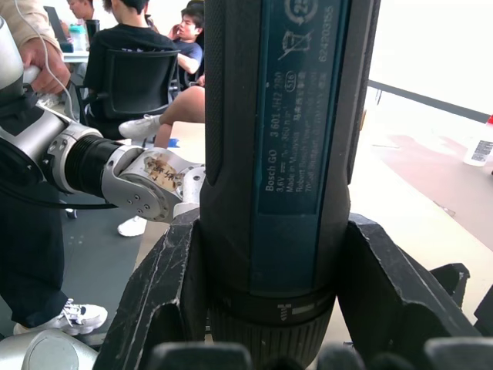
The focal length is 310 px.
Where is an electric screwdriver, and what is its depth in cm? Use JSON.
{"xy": [288, 61], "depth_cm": 5.6}
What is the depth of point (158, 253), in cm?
6.7
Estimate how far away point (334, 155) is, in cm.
6.2
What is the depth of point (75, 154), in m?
0.261
